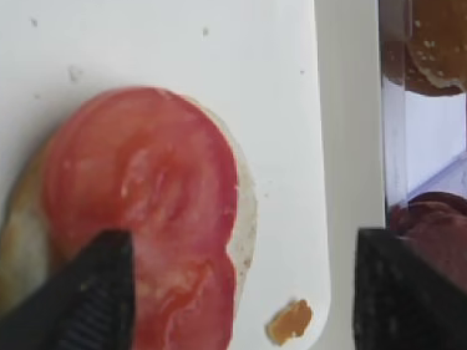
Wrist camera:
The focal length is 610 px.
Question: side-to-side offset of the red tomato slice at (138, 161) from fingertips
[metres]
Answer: Centering the tool tip on the red tomato slice at (138, 161) calls for a sideways translation of 0.026m to the left.

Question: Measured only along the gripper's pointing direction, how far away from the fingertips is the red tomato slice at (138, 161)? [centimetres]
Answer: Ignoring sideways offset, the red tomato slice at (138, 161) is ahead of the fingertips along the approach axis by 3.2cm.

